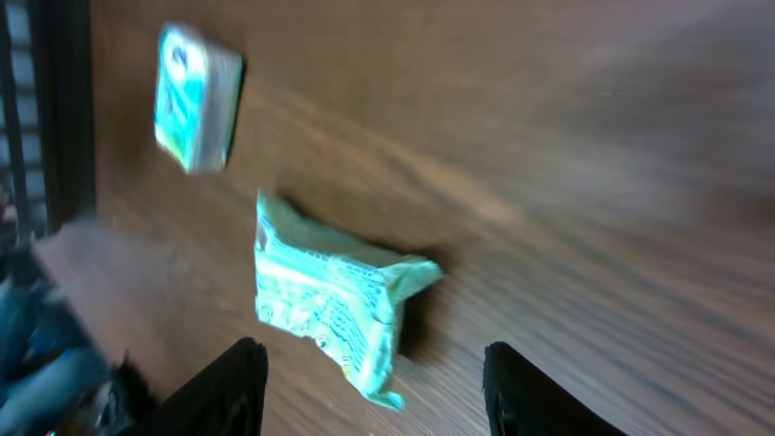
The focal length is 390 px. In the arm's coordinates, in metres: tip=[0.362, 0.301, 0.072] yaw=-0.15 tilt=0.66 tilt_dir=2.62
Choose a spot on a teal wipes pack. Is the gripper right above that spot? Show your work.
Teal wipes pack: at (334, 284)
Spot straight below the gripper: (502, 269)
Gap right in the picture ≈ -0.066 m
Gap up in the picture ≈ -0.012 m
Picture right, in the arm's axes = (cos(yaw), sin(yaw)) = (cos(-0.15), sin(-0.15)) = (0.989, -0.149)
Picture up, in the arm's axes = (-sin(yaw), cos(yaw)) = (0.149, 0.989)
Move = gap right · picture right + gap up · picture up = -0.066 · (0.989, -0.149) + (-0.012) · (0.149, 0.989) = (-0.067, -0.002) m
Goal = tip + move = (0.362, 0.301) + (-0.067, -0.002) = (0.295, 0.299) m
Distance to move = √((-0.067)² + (-0.002)²) = 0.067 m
Lined up (within 0.02 m)? 0.067 ≥ 0.02, so no
